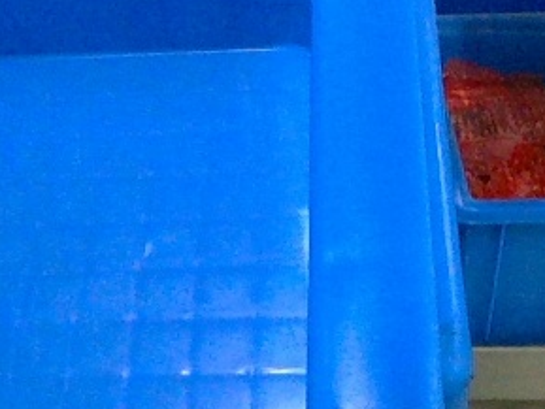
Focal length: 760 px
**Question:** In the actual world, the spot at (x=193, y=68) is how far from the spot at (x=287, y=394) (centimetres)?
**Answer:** approx. 14.4 cm

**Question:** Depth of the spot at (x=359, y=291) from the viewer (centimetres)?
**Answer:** approx. 9.1 cm

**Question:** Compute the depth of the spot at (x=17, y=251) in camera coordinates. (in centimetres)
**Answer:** approx. 28.1 cm

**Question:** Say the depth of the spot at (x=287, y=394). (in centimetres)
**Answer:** approx. 24.4 cm

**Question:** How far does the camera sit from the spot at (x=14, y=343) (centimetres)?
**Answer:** approx. 26.2 cm

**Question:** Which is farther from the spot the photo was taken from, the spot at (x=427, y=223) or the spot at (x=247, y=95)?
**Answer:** the spot at (x=247, y=95)

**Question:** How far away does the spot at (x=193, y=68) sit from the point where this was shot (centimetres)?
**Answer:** approx. 31.8 cm

